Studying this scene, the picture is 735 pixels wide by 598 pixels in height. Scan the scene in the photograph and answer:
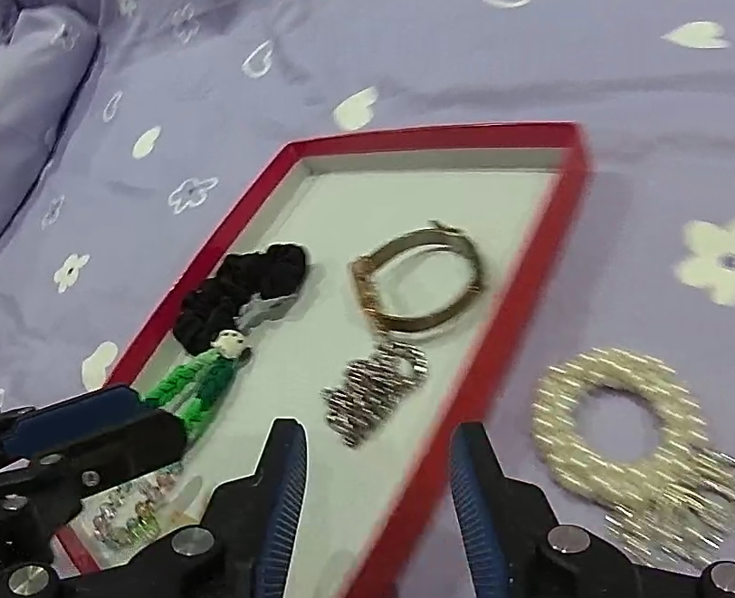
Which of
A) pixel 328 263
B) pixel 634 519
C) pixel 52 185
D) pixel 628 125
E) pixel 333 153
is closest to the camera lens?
pixel 634 519

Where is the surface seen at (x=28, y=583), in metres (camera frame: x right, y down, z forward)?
(-0.050, 0.042, 0.064)

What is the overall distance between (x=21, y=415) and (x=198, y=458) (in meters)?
0.10

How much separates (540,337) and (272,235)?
7.97 inches

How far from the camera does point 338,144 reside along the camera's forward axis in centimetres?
35.3

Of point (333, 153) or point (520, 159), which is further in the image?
point (333, 153)

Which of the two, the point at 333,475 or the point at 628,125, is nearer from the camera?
the point at 333,475

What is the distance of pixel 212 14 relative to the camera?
516 millimetres

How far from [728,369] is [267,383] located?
210 millimetres

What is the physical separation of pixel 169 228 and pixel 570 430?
336mm

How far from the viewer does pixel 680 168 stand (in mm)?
224

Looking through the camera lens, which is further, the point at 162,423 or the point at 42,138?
the point at 42,138

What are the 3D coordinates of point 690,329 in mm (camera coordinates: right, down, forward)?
(122, 12, 186)

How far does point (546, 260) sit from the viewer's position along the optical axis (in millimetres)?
225

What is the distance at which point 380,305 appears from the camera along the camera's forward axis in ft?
0.81

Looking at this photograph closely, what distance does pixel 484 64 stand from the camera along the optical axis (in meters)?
0.33

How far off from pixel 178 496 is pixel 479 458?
0.663 ft

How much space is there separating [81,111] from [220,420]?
57.9cm

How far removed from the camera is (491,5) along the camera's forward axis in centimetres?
35.0

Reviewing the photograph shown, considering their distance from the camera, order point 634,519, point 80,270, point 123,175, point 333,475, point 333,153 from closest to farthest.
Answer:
point 634,519 < point 333,475 < point 333,153 < point 80,270 < point 123,175

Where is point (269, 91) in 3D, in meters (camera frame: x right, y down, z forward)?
(-0.085, -0.178, 0.452)

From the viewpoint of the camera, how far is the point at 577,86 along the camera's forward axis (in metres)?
0.28

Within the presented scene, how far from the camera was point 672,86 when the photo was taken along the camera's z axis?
246 millimetres
